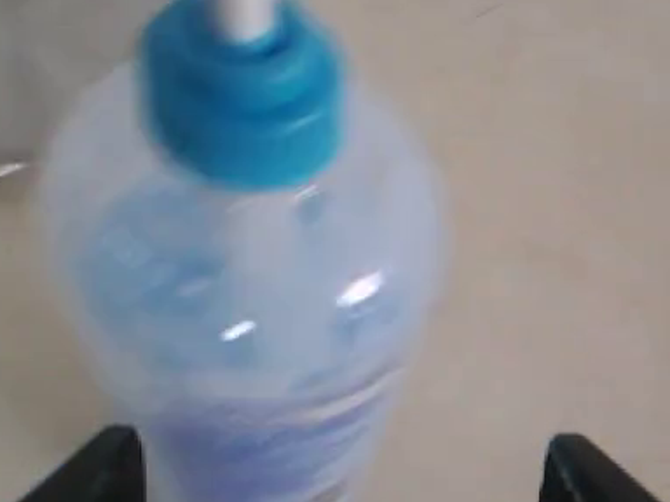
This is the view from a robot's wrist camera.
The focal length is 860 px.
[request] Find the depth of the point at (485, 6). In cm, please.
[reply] 46.5 centimetres
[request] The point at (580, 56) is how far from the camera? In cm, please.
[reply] 44.9 centimetres
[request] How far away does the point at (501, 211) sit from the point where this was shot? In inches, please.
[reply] 15.2 inches
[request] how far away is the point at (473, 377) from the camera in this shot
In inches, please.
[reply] 13.4 inches
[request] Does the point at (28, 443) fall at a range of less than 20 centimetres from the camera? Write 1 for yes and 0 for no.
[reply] 0
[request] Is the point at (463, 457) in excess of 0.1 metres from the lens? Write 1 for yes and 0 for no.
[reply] 1
